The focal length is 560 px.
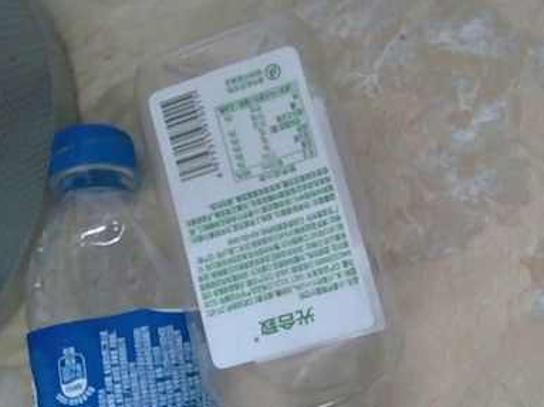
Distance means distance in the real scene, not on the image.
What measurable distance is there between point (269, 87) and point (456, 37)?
80 millimetres

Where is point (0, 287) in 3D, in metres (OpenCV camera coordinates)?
(-0.103, 0.032, 0.223)

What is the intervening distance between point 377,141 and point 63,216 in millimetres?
118

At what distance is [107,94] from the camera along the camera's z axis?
0.811 feet

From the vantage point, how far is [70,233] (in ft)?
0.679

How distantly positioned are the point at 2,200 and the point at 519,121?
18.6cm

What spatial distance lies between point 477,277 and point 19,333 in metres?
0.187

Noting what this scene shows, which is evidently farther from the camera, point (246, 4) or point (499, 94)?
point (246, 4)

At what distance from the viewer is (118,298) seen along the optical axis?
7.54 inches

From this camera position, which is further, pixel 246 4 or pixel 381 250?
pixel 246 4

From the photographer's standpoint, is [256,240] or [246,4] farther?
[246,4]

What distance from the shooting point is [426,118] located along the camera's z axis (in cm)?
20.8

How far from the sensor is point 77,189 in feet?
0.695

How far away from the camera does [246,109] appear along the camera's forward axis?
0.183 meters

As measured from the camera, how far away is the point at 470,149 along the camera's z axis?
20.2cm

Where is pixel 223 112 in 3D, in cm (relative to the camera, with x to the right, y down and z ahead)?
(-1.5, -2.9, 18.5)

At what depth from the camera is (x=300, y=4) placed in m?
0.229
